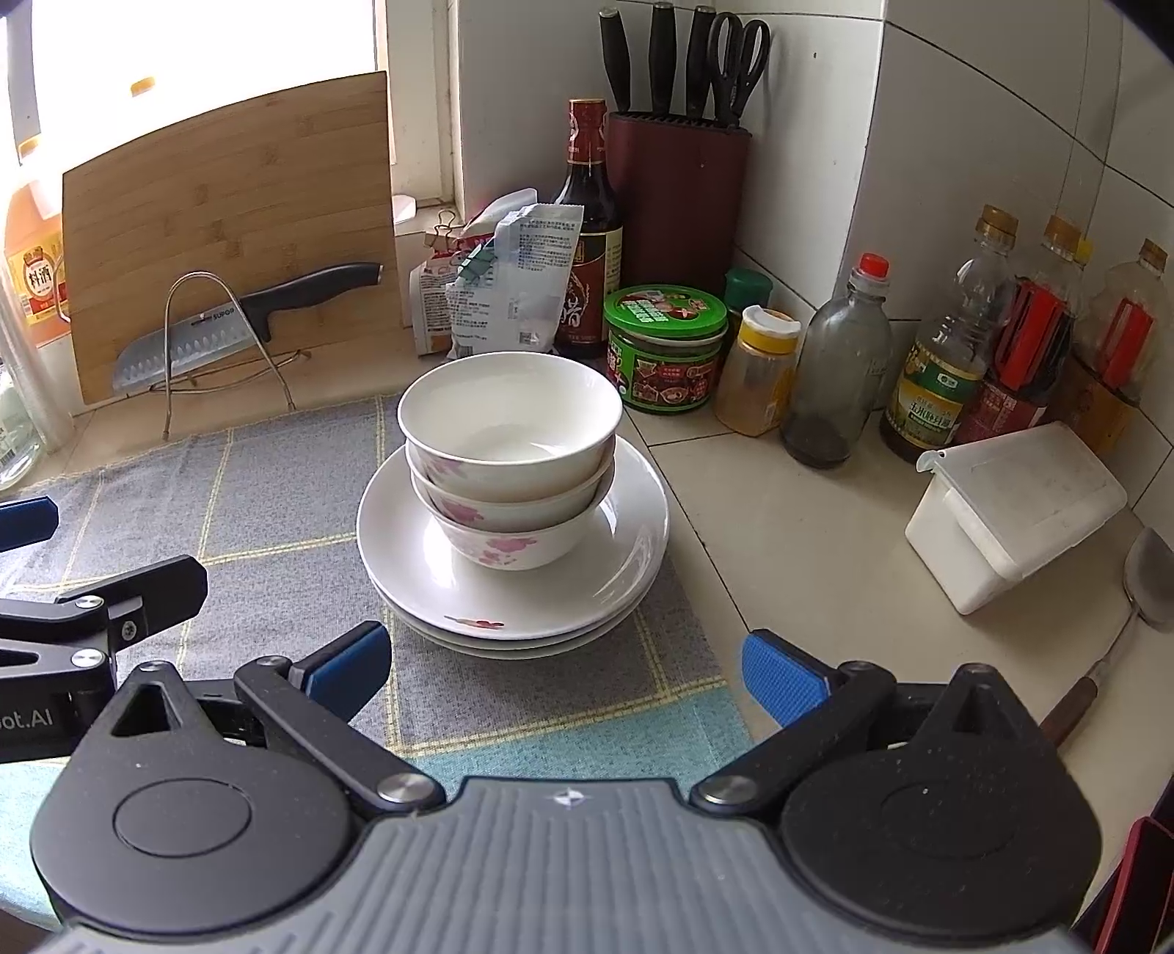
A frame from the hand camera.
[request] Could you tell me the width of the green-lidded jar at [666, 332]? Report lengths in centimetres. Tell me briefly.
[reply] 9.3 centimetres
[request] Determine the distance from the top plate at [405, 551] to the knife at [210, 336]. Report lengths in centimetres. Tell me briefly.
[reply] My estimate is 29.6 centimetres.
[request] the green-lidded jar at [666, 332] vs the top plate, which is further away
Tell me briefly.
[reply] The green-lidded jar is farther.
